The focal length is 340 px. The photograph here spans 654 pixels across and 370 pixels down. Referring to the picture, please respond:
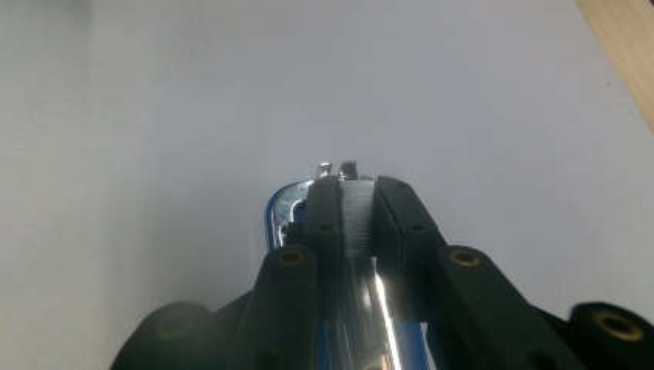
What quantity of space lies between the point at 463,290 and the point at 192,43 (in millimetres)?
192

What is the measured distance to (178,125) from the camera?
0.553 feet

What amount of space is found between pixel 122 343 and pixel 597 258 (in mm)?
216

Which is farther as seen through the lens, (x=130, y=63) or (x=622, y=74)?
(x=622, y=74)

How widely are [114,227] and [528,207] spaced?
19.7 centimetres

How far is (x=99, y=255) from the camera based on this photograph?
14.2 cm

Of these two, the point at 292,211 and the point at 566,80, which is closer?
the point at 292,211

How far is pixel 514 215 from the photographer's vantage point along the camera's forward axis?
166mm

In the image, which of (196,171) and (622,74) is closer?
(196,171)

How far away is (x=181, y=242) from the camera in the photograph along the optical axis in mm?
147

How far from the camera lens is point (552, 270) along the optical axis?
0.157m

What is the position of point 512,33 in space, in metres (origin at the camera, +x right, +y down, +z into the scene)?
(0.122, -0.099, 0.216)

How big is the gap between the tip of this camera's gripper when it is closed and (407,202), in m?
0.027

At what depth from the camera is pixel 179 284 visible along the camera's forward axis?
14.0 cm

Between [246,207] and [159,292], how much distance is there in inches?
1.96

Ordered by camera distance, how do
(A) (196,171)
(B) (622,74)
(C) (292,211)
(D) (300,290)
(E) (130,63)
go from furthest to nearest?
(B) (622,74) > (E) (130,63) > (A) (196,171) > (C) (292,211) > (D) (300,290)

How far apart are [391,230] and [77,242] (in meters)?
0.137

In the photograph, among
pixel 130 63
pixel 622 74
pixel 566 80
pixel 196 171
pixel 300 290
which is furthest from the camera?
pixel 622 74

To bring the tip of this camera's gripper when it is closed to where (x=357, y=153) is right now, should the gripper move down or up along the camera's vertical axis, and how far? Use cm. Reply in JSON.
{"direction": "up", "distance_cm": 2.5}

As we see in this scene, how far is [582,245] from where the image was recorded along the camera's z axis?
163 millimetres

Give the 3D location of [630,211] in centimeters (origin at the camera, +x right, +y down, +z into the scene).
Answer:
(15.8, 1.4, 17.3)

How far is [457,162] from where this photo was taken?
17.5 cm

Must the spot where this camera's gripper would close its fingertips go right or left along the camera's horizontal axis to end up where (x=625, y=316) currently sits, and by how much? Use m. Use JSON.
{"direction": "right", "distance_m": 0.043}

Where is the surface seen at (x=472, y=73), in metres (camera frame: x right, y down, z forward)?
(0.088, -0.068, 0.200)

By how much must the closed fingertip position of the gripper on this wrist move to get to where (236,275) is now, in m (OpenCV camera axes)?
(-0.047, 0.030, 0.031)

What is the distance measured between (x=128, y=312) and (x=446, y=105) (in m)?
0.185

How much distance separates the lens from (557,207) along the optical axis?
0.170 meters
